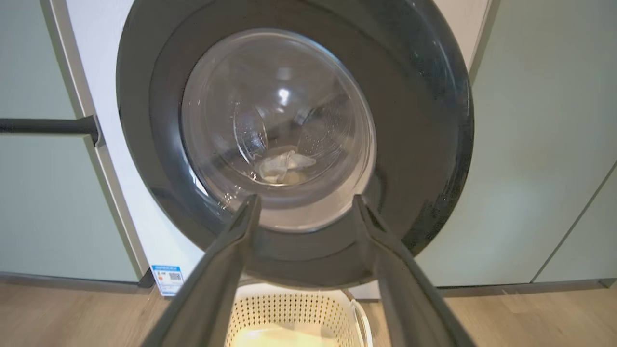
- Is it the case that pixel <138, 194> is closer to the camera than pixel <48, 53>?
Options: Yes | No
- No
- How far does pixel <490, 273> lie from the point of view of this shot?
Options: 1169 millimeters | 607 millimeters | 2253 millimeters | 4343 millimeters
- 607 millimeters
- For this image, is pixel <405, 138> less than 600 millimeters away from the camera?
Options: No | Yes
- Yes
